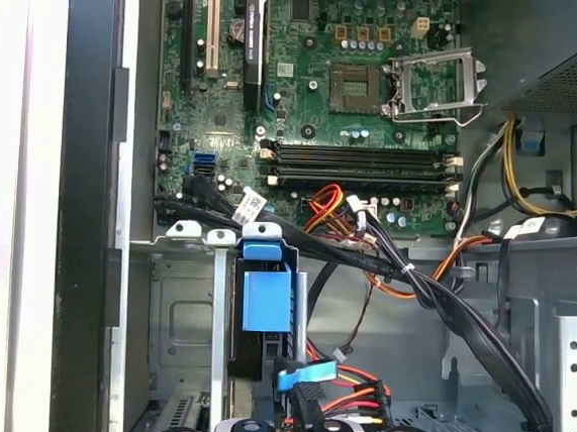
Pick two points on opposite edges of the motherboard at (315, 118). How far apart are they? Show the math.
Actual size ≈ 22.2 cm
Endpoints: (159, 118), (434, 118)
Size in the image = 434 - 159 = 275 px
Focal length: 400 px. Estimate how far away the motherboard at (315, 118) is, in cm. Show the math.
Depth = focal length * actual size / size in the image = 400 * 22.2 / 275 = 32.3 cm
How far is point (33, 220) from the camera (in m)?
0.33
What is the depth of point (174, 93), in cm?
31.9
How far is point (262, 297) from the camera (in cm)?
17.7
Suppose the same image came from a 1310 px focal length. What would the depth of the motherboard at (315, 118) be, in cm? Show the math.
Depth = focal length * actual size / size in the image = 1310 * 22.2 / 275 = 105.8 cm
